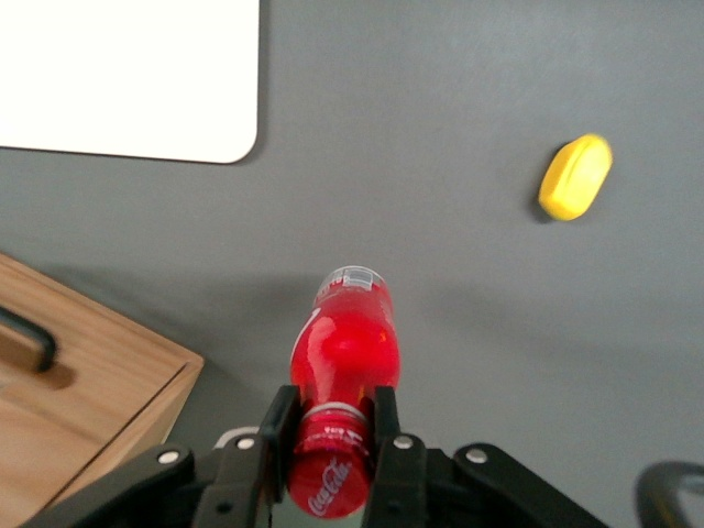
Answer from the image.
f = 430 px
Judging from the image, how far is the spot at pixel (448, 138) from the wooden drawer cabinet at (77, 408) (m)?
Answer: 0.406 metres or so.
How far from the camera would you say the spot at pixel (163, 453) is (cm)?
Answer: Approximately 10.3 centimetres.
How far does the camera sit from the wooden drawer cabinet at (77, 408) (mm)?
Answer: The camera is 335 millimetres from the wooden drawer cabinet at (77, 408).
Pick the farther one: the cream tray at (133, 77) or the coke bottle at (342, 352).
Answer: That's the cream tray.
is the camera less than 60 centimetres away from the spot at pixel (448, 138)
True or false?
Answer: true
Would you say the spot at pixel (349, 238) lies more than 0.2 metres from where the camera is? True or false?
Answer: true
